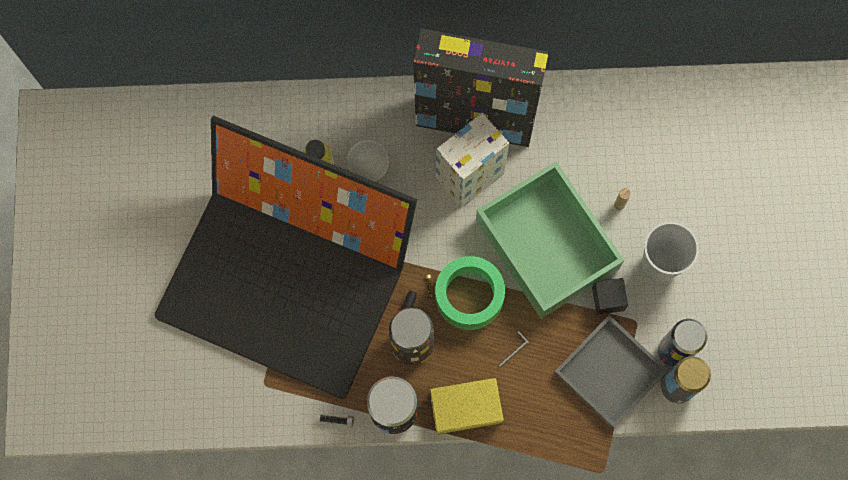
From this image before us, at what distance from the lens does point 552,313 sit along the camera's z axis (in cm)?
214.7

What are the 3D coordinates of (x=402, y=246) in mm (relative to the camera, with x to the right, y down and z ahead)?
(-33, 10, 2090)

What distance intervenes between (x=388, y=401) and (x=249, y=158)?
16.64 inches

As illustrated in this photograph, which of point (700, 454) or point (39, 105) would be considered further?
point (700, 454)

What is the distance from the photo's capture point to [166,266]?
2.172m

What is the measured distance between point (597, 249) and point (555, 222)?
0.080 m

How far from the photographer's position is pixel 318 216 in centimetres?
211.5

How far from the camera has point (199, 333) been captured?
2.132 meters

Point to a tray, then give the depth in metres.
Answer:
(611,371), 2.120 metres

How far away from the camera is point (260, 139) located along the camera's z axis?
6.593 feet

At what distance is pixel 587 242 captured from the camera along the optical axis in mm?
2172

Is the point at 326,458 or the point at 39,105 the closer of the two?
the point at 39,105

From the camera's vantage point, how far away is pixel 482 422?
207.2 cm

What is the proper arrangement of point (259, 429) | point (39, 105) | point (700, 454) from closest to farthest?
point (259, 429), point (39, 105), point (700, 454)

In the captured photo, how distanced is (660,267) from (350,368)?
0.516 metres

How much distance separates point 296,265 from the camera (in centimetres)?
215.7

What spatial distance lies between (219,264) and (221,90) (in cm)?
29.8

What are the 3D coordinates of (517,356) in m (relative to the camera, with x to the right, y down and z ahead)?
(0.146, 0.182, 2.131)
